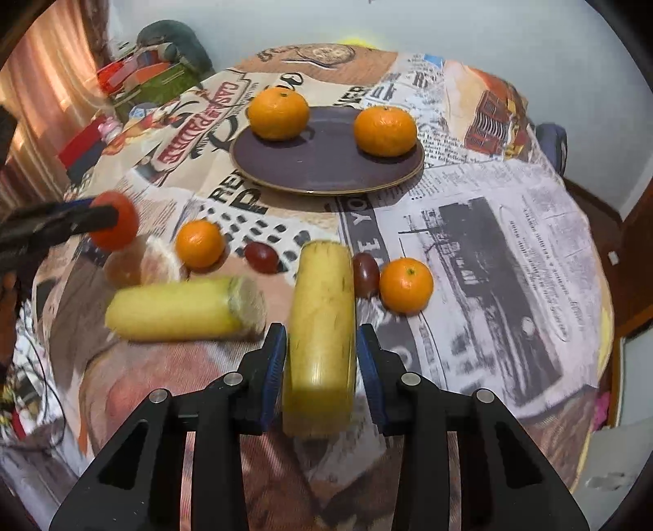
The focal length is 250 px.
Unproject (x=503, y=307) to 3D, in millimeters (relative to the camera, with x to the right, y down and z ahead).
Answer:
(130, 26, 143)

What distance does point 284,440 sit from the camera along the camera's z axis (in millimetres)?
113

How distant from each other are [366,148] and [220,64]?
1.56 meters

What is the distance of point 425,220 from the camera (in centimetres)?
19.0

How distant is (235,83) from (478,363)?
0.57m

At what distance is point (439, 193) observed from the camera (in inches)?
7.79

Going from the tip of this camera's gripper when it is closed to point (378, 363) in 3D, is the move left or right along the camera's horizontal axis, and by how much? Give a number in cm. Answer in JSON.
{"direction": "right", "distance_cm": 2.1}

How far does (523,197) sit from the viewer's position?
0.19m

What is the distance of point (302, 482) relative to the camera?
0.10 meters

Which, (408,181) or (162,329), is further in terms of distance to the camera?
(408,181)

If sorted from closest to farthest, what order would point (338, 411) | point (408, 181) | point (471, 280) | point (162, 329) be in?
point (338, 411) → point (162, 329) → point (471, 280) → point (408, 181)

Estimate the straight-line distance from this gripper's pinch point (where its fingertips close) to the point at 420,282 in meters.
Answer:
0.07

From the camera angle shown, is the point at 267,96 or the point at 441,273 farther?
the point at 267,96

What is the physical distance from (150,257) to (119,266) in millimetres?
42

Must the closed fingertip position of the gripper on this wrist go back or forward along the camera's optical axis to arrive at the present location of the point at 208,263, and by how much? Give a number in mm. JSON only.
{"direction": "forward", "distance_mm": 39}

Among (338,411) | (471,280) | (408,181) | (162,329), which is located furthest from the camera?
(408,181)

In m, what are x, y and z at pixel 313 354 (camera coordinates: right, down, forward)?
(-0.003, 0.035, 0.100)

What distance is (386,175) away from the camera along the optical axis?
7.98 inches

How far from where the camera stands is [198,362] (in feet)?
0.44

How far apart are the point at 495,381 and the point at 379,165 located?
8.04 inches

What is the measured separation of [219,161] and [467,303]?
272 mm

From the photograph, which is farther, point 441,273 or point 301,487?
point 441,273

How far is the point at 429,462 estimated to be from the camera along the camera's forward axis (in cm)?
4.3

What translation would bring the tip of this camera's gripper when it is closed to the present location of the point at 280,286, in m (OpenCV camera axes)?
(-0.027, -0.026, 0.034)

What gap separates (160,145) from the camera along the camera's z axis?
27.3 centimetres

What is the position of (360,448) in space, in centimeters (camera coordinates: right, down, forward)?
(2.3, 9.8, 11.3)

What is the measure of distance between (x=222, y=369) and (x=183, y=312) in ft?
0.13
